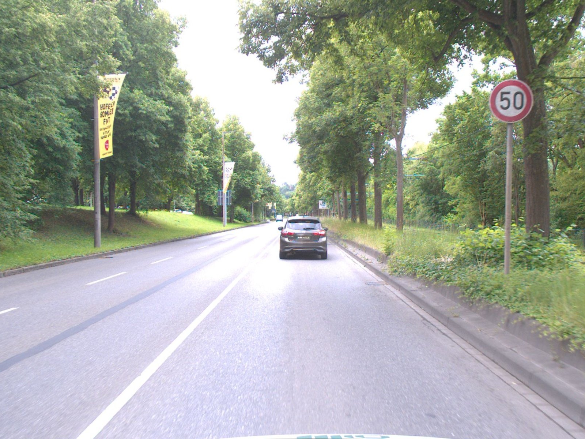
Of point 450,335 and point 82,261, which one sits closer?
point 450,335

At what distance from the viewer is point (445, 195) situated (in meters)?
79.1

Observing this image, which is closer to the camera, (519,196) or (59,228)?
(59,228)

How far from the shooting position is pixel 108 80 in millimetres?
21992

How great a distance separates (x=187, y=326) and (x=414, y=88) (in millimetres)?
11034

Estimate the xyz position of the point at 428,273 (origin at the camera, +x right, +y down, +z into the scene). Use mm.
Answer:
(2674, 1017, 11507)

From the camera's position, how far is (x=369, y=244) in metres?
22.9

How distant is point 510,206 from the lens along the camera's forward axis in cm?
5147

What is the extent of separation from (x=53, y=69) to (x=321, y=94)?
19.0 m

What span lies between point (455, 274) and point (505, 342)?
156 inches

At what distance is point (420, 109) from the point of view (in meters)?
17.0

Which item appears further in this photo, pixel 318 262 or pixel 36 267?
pixel 318 262

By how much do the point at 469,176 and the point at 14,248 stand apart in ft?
144

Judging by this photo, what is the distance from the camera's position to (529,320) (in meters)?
6.74

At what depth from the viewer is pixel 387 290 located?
12.4m

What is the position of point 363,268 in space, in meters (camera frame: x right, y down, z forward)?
(2.14, 1.39, 17.63)

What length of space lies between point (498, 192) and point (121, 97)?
1442 inches

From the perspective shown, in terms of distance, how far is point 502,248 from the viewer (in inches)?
458

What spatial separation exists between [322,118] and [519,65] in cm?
2140

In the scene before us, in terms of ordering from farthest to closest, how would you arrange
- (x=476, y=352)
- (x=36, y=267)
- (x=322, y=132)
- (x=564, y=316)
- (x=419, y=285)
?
1. (x=322, y=132)
2. (x=36, y=267)
3. (x=419, y=285)
4. (x=476, y=352)
5. (x=564, y=316)

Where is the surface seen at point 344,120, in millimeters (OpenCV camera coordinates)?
(3005, -5450, 34149)

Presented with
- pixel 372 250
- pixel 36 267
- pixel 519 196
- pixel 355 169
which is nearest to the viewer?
pixel 36 267

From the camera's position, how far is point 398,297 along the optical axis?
11243mm
